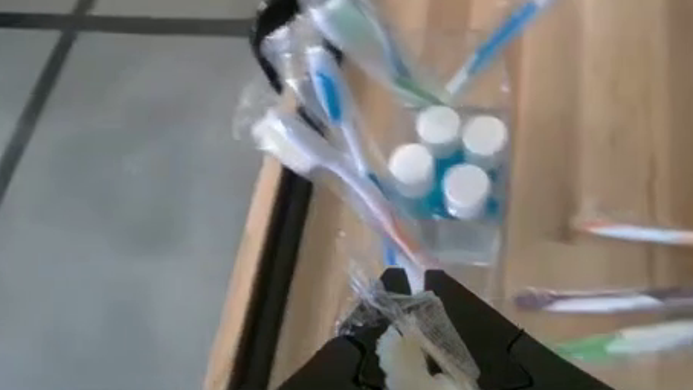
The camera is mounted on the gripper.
The camera sees the wrapped toothbrush at <393, 300> at a depth of 3 inches.
Comparing how far the spot at <241, 67> and the spot at <41, 38> are from the camera, the nearer is the spot at <241, 67>.
Between the spot at <666, 163> and the spot at <379, 322>, the one that comes first in depth is the spot at <379, 322>.
The distance of the wrapped toothbrush at <393, 300> from the spot at <241, 67> is about 60 inches.
From the viewpoint of this photo, the spot at <40, 314> is 53 inches away.
The distance from the camera to the spot at <490, 64> comes out to 15 inches.
Relative to the camera, the spot at <336, 236> sits at a depth of 14 inches.
